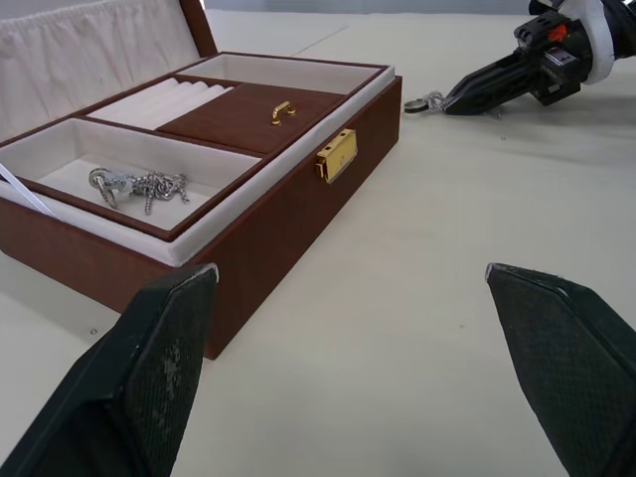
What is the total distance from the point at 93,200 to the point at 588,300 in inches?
8.25

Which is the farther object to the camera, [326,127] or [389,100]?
[389,100]

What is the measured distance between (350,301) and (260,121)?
4.14 inches

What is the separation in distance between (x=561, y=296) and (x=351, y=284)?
12.7cm

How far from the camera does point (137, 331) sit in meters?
0.063

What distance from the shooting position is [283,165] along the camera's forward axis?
17.8cm

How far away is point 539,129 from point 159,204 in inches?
11.15

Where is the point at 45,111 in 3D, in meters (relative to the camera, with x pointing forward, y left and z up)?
(0.249, 0.175, 0.080)

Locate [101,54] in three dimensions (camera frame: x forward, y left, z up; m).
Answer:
(0.277, 0.154, 0.130)

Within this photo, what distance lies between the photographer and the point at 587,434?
0.065 metres

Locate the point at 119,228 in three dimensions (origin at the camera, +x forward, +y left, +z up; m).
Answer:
(0.142, 0.072, 0.003)

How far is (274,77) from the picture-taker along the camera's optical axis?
320 millimetres

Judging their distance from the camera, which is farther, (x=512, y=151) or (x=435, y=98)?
(x=435, y=98)

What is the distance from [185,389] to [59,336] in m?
0.142

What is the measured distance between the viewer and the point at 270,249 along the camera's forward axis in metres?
0.178

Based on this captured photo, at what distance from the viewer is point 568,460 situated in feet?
0.231

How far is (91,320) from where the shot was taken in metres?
0.186

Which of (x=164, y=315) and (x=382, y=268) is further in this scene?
(x=382, y=268)

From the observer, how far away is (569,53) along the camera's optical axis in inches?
10.92

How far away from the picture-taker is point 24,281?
211 millimetres

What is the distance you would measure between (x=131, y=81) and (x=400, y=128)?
215mm

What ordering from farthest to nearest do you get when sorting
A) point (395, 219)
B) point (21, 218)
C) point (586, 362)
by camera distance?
point (395, 219), point (21, 218), point (586, 362)

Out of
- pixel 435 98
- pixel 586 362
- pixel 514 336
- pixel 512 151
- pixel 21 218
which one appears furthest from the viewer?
pixel 435 98
